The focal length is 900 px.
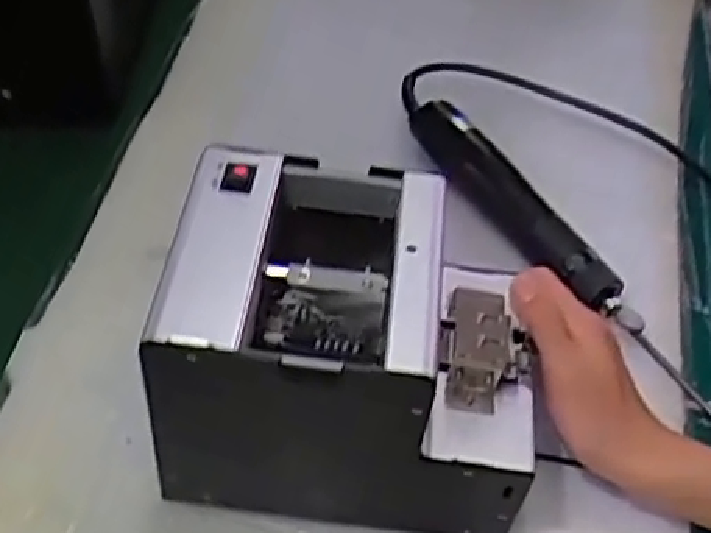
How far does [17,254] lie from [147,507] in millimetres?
400

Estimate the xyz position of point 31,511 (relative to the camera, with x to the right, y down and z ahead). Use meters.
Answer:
(-0.169, 0.128, 0.470)

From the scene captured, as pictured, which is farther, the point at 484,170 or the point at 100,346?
the point at 484,170

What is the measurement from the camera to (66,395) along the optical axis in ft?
1.669

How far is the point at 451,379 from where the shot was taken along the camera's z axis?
43.6cm

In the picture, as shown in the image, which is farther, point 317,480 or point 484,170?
point 484,170

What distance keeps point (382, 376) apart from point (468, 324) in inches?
3.22

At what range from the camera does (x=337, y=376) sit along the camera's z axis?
37.4cm

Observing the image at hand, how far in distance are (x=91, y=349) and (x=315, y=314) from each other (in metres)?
0.145

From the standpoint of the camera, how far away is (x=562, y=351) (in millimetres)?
462

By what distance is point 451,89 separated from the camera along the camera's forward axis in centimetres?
68.7

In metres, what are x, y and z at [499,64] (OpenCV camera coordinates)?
(0.169, -0.236, 1.049)

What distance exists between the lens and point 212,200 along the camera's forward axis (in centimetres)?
42.6

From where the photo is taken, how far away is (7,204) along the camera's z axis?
766 mm

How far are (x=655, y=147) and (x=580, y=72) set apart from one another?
1.319 ft

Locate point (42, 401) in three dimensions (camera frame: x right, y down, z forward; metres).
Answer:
(-0.176, 0.076, 0.507)

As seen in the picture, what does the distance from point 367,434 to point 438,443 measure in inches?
1.49

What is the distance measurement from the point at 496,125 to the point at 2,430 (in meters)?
0.421

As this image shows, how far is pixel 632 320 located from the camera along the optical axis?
0.548 meters

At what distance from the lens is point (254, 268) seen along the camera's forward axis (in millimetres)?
419

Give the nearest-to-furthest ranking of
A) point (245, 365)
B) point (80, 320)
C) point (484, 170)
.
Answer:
point (245, 365) → point (80, 320) → point (484, 170)

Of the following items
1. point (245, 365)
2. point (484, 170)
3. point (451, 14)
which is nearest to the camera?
point (245, 365)

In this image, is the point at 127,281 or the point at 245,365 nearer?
the point at 245,365
